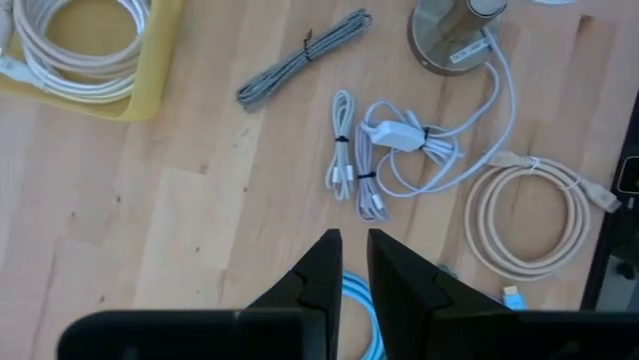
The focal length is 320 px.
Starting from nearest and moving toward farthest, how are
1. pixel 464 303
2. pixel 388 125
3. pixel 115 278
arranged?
pixel 464 303 → pixel 388 125 → pixel 115 278

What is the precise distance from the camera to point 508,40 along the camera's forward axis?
1.214 feet

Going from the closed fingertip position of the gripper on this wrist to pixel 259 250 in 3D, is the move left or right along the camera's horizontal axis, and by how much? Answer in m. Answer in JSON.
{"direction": "left", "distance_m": 0.080}

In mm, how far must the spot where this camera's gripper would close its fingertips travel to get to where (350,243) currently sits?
262

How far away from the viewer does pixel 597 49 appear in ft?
1.24

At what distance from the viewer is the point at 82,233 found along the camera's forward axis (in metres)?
0.35

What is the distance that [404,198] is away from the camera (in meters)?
0.37

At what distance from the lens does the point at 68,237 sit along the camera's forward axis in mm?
347

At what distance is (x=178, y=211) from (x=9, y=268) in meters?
0.19

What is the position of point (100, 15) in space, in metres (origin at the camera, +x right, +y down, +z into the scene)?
(-0.235, -0.178, 0.338)

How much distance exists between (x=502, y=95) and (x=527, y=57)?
0.176 feet

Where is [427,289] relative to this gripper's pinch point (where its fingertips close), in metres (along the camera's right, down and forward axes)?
(0.011, 0.002, -0.044)

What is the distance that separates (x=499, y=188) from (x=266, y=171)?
26.2 centimetres

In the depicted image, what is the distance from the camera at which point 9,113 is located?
0.34m

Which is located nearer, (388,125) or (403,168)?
(388,125)

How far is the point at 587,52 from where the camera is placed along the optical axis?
0.38m

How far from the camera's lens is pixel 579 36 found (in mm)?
375

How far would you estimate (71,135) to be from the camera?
34.5 centimetres

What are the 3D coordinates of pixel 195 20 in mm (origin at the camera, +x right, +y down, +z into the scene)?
(-139, -179, 351)

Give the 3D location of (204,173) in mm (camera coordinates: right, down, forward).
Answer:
(-130, -11, 355)

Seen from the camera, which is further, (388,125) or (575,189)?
(575,189)

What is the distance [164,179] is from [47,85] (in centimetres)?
14.7

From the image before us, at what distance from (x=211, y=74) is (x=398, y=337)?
1.142ft

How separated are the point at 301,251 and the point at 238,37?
24.7 cm

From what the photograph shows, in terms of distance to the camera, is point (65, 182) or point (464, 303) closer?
point (464, 303)

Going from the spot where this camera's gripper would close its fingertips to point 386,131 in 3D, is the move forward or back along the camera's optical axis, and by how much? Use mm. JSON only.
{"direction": "forward", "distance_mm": 202}

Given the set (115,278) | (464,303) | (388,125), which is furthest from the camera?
(115,278)
